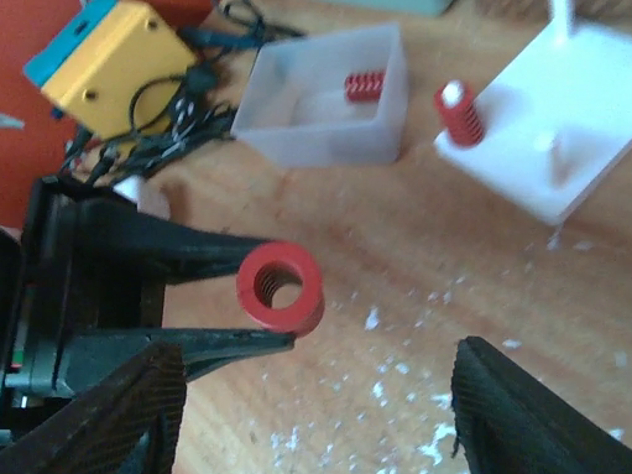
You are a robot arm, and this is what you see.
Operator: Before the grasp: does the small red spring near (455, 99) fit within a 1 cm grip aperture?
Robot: no
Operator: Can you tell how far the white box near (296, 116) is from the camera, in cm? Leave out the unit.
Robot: 51.7
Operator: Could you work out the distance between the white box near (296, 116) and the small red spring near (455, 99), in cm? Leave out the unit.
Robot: 20.6
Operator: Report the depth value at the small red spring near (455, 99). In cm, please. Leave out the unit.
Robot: 35.2
